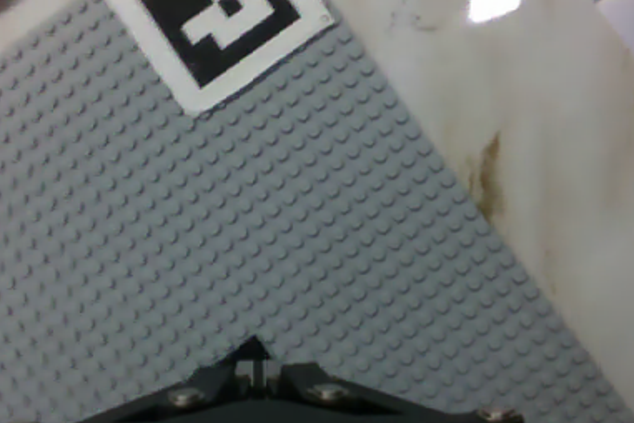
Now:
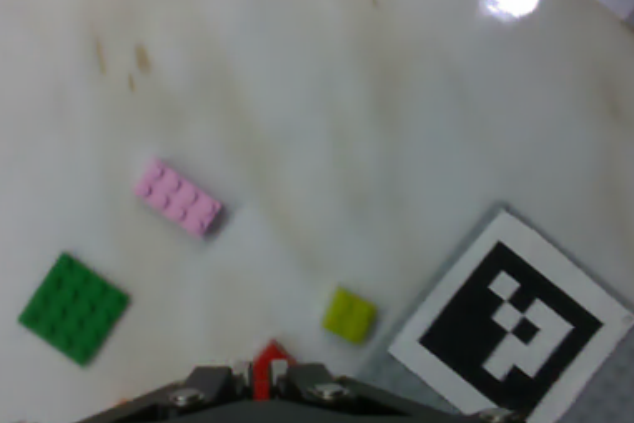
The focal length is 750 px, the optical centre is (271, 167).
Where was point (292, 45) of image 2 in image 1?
out of view
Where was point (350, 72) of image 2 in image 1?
out of view
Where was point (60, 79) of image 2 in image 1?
out of view
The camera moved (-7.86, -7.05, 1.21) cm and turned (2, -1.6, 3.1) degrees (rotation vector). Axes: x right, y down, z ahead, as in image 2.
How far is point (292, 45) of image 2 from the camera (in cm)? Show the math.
Match in image 1: out of view, so can't triangulate
Depth ~ 29.7 cm
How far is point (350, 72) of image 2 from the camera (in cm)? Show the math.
Match in image 1: out of view, so can't triangulate
Depth ~ 29.6 cm
